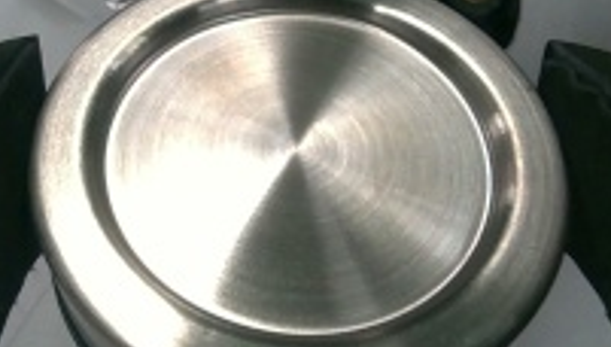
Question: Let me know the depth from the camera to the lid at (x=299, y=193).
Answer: Around 89 mm.

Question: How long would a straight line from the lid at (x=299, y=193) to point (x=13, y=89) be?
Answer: About 42 mm apart.

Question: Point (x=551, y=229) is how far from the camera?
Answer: The depth is 88 mm.

